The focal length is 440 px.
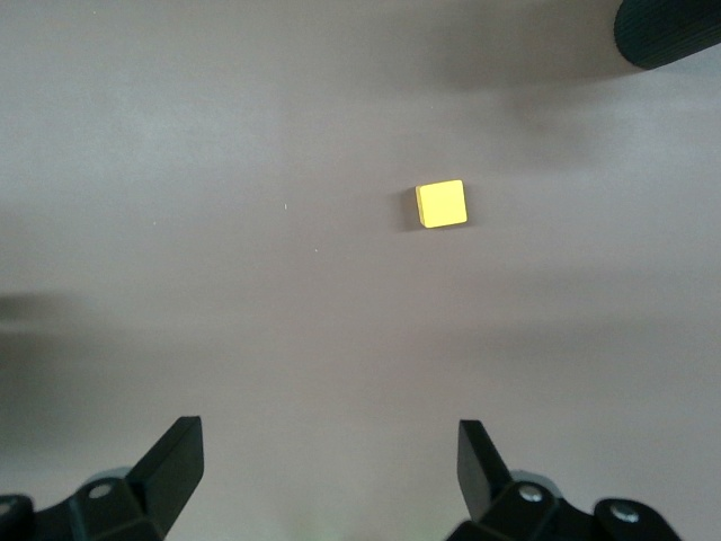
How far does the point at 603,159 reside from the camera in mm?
543

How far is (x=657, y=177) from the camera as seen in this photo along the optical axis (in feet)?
1.791

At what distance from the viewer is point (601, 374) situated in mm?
598

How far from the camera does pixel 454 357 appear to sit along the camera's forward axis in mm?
596

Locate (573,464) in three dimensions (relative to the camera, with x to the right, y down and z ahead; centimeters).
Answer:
(30.5, 27.9, 62.5)

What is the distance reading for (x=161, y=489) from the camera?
4.72 inches

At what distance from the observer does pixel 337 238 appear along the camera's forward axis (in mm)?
566

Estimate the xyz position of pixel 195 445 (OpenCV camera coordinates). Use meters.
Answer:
(-0.057, 0.059, 0.147)

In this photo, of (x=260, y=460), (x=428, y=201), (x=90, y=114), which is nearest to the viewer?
(x=428, y=201)

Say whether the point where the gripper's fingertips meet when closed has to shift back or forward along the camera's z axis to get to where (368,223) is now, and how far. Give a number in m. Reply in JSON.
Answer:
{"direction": "forward", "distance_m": 0.398}

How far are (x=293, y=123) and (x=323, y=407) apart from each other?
0.383 m

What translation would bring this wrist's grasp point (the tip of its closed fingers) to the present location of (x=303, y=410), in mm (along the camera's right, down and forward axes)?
(-73, 136, 451)

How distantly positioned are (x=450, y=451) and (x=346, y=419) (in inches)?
6.16

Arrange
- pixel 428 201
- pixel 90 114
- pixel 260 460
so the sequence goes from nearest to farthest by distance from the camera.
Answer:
pixel 428 201 < pixel 90 114 < pixel 260 460

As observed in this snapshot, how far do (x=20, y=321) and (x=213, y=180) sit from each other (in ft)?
1.108

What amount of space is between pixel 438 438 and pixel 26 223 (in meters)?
0.629

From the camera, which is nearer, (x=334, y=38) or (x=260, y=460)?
(x=334, y=38)

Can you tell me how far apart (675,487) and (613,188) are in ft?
1.472

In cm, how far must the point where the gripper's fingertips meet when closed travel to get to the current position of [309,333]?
43.3

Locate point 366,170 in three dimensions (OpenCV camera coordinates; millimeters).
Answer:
(4, -128, 549)

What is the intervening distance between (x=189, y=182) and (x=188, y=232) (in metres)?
0.065

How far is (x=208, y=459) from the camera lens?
0.631 m

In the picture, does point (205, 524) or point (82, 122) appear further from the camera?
point (205, 524)

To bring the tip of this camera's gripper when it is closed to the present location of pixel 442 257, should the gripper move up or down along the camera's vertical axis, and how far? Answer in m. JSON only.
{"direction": "up", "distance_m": 0.079}

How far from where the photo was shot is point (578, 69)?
0.522 m

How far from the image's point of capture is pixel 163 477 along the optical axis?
0.397ft

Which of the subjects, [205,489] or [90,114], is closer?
[90,114]
